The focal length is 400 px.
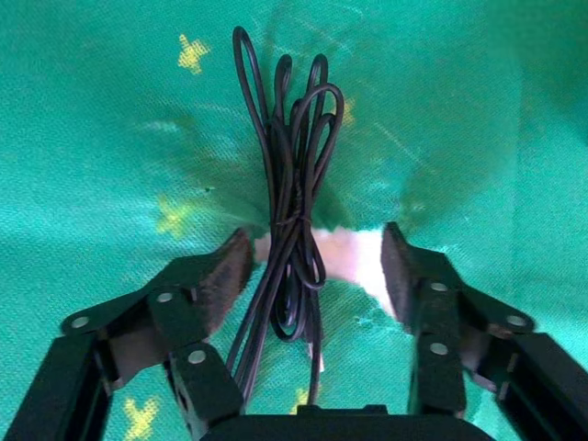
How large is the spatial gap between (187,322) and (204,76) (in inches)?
4.35

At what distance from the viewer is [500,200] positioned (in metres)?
0.206

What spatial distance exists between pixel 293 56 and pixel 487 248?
0.133m

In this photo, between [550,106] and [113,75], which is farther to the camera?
[550,106]

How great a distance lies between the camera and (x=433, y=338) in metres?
0.097

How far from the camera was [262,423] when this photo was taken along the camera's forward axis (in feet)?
0.229

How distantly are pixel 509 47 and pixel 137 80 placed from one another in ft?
0.622

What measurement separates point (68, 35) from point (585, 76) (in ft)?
0.869

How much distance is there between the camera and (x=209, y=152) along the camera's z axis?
168 millimetres

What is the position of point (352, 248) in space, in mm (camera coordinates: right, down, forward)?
(26, 13, 182)

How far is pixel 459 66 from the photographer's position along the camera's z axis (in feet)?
0.673

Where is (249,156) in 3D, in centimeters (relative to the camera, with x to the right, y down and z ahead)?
(-1.9, -2.7, 17.2)

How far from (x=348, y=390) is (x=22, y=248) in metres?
0.145

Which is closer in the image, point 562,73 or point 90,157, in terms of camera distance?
point 90,157

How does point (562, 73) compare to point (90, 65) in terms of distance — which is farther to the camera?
point (562, 73)

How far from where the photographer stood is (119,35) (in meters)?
0.160

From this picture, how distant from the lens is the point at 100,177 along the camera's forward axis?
0.508ft

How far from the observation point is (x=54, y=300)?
0.149 meters

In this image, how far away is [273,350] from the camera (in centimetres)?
17.1

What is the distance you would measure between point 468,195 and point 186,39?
0.491 feet

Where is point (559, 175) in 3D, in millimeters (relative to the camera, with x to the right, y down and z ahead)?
(145, -24, 218)
